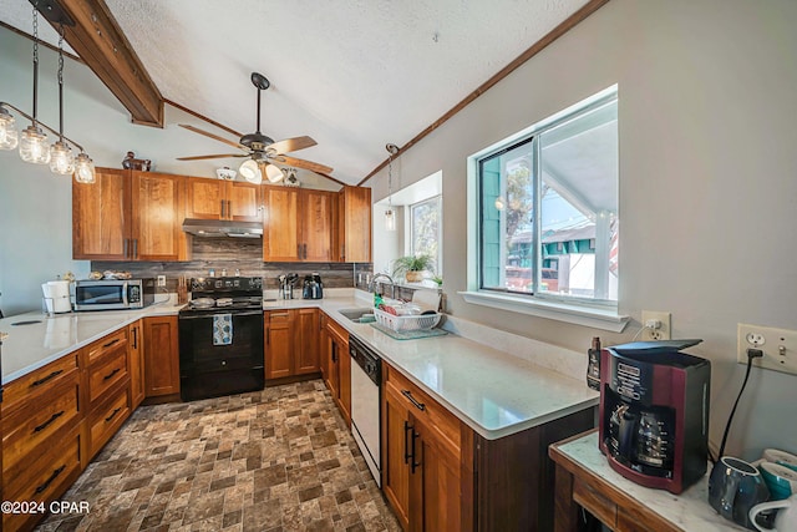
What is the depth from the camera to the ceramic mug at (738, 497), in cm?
60.4
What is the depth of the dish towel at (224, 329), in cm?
293.0
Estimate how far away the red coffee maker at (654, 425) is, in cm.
72.0
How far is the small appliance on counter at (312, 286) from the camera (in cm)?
369.7
